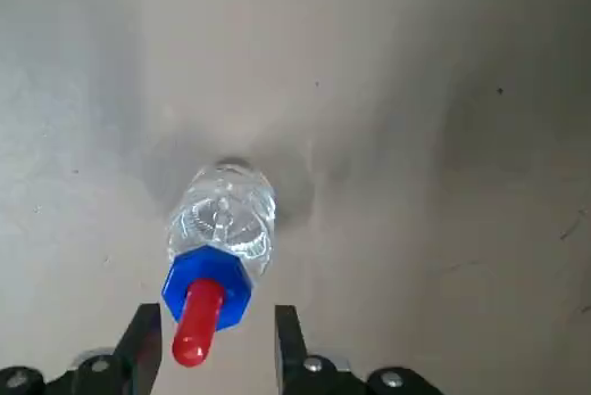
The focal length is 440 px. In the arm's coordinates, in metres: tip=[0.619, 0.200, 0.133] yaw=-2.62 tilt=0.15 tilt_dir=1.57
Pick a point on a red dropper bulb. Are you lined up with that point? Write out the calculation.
Red dropper bulb: pixel (205, 294)
Spot straight below the gripper: (222, 312)
Error right in the image ≈ -0.007 m
Error up in the image ≈ 0.004 m
Image right, in the arm's axes = (cos(yaw), sin(yaw)) = (cos(-2.62), sin(-2.62)) = (-0.867, -0.498)
Image up, in the arm's axes = (-sin(yaw), cos(yaw)) = (0.498, -0.867)
Move = error right × image right + error up × image up = -0.007 × (-0.867, -0.498) + 0.004 × (0.498, -0.867) = (0.008, 0.000) m
New position = tip + move = (0.619, 0.200) + (0.008, 0.000) = (0.627, 0.200) m
Length of the move = √(0.008² + 0.000²) = 0.008 m
Lined up (within 0.02 m)? 0.008 < 0.02, so yes
